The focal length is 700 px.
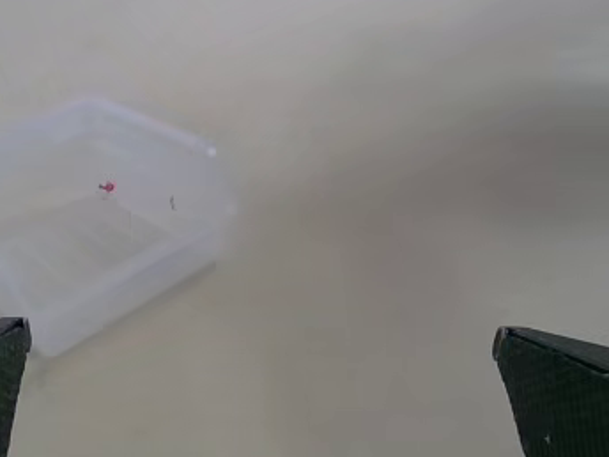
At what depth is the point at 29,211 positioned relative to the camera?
0.35 m

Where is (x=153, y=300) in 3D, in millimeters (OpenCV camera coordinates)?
(-65, 31, 291)

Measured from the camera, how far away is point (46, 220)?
340 millimetres

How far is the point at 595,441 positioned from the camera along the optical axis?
0.264ft

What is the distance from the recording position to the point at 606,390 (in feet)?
0.26

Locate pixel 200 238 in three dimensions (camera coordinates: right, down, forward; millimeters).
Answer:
(-46, 4, 303)

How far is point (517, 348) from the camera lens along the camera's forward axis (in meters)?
0.10

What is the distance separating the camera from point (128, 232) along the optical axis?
0.33 m

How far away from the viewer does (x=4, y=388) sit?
0.09m

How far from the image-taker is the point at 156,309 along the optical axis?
0.940 ft

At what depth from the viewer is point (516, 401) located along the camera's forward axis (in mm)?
103
